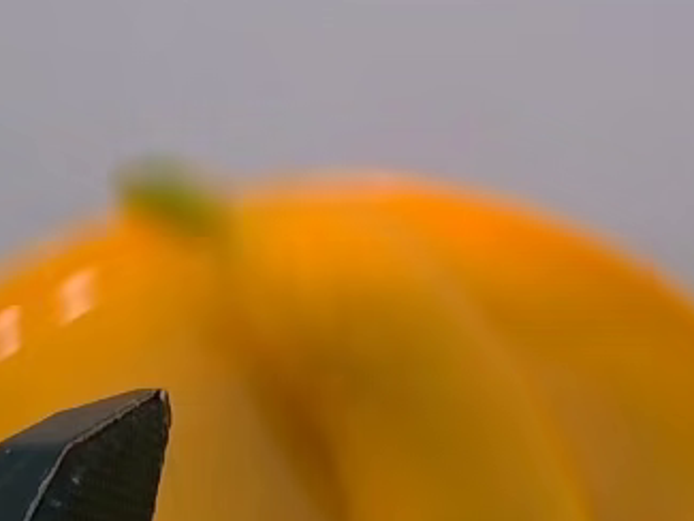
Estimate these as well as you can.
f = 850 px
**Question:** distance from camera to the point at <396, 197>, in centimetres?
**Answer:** around 21.4 centimetres

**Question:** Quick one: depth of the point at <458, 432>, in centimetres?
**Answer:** around 16.8 centimetres

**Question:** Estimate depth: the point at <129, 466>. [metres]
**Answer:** around 0.089 metres

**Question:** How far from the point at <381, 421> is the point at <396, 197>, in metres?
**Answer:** around 0.064 metres

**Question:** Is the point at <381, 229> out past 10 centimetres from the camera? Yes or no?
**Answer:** yes

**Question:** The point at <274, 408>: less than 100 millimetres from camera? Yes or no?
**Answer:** no

